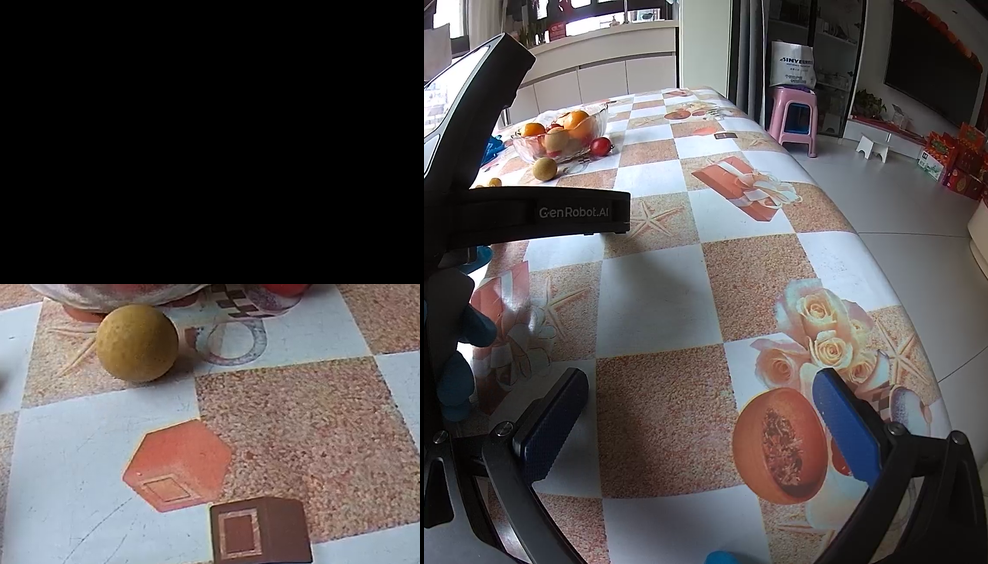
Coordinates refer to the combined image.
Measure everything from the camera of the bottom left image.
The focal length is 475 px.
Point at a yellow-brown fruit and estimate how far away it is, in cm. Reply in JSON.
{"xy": [137, 343], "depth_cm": 14.2}
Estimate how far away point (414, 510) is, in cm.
12.7
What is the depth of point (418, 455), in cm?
13.7
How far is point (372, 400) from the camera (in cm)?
15.0
